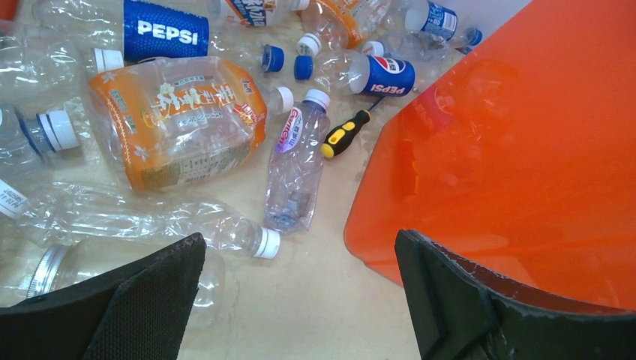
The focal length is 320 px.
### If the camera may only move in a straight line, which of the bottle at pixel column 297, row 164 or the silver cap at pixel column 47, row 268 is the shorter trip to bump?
The silver cap

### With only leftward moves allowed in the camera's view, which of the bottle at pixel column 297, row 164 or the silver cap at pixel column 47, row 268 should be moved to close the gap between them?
The bottle

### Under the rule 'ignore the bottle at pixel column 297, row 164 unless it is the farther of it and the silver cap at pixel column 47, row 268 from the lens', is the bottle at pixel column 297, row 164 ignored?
No

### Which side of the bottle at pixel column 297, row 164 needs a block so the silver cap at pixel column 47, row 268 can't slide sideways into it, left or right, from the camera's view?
Left

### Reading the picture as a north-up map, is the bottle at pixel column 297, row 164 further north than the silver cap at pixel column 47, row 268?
Yes

